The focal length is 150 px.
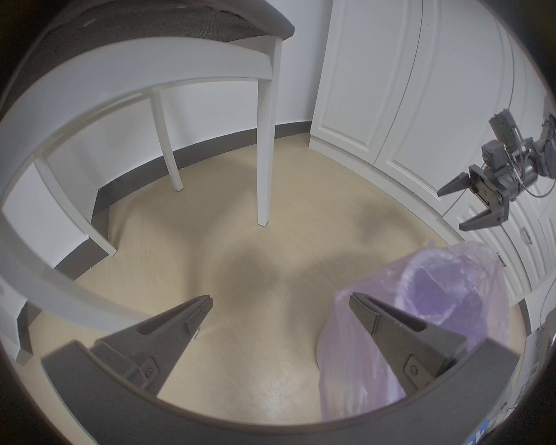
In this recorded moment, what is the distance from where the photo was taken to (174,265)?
0.331m

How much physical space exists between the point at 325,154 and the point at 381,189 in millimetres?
362

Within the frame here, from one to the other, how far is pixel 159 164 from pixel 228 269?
554 millimetres

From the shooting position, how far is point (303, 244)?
41.1cm

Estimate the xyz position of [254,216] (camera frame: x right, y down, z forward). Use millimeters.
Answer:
(-69, -21, 459)

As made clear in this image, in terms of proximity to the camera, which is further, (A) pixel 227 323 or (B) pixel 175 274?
(B) pixel 175 274

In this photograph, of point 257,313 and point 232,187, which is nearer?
point 257,313

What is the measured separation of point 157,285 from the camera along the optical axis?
0.291 m

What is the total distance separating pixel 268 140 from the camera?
0.252 meters

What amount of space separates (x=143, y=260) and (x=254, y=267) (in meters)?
0.315

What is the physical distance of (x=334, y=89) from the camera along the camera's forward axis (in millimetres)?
529

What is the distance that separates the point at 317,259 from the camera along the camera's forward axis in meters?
0.386

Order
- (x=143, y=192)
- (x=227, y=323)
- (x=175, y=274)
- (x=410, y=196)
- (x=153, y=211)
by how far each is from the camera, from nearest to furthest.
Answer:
(x=227, y=323) → (x=175, y=274) → (x=153, y=211) → (x=143, y=192) → (x=410, y=196)

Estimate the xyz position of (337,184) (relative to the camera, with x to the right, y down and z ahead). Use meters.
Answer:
(0.262, -0.170, 0.619)

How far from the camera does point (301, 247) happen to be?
40.5 cm

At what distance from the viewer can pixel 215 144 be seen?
2.133ft

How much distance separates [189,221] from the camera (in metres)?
0.425

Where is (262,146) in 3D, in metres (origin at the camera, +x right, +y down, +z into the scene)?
(-0.027, -0.145, 0.262)

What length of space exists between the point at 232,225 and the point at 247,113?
0.609 meters

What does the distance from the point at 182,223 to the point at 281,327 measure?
39.7cm

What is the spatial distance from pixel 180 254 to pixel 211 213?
0.162 meters

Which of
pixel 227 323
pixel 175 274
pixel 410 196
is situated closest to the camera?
pixel 227 323

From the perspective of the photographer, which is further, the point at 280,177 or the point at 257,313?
the point at 280,177
